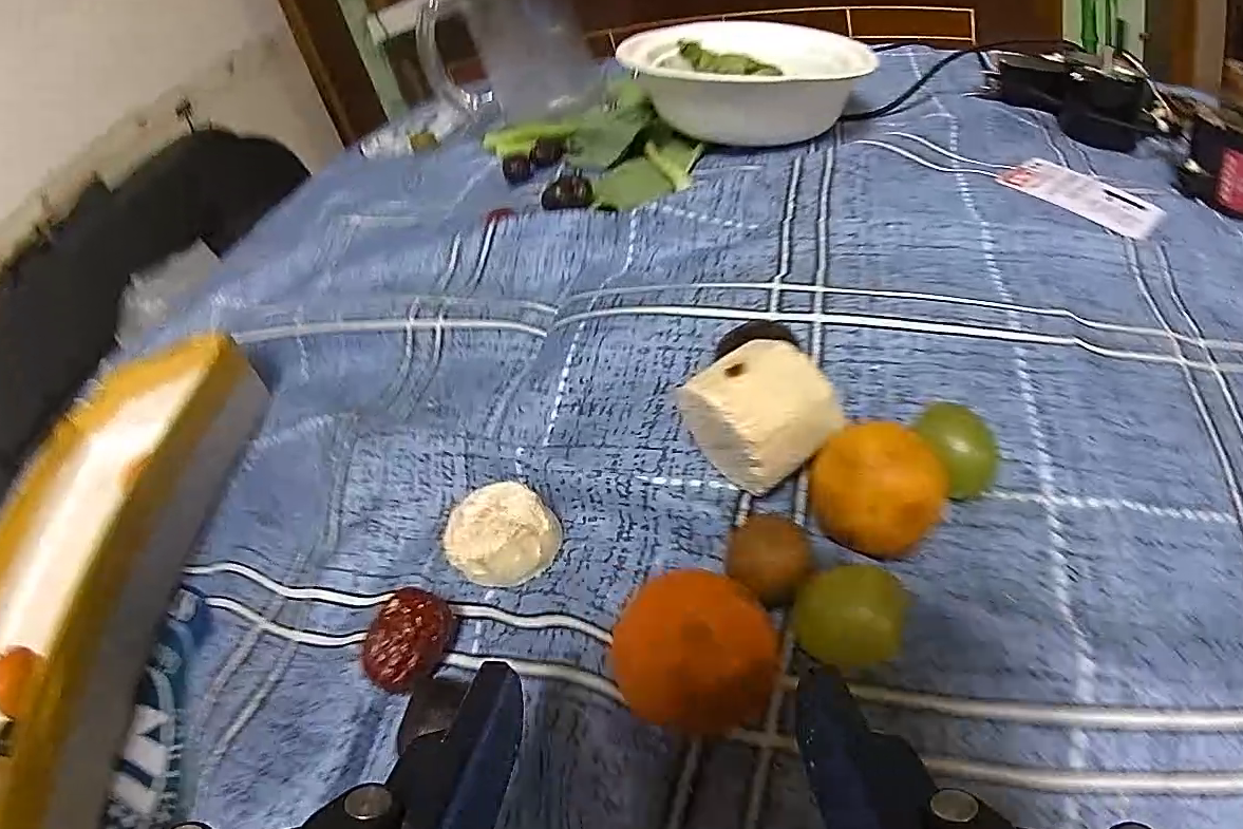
Prompt: If the image were wrongly displayed as its mirror image, which way would one look from the large orange at (694, 652) to find the red date, left or right?
Response: right

Prompt: Pushing the large orange at (694, 652) in a straight line until it touches the red date: which way does the large orange at (694, 652) travel in the camera's view, right or left?
Response: left

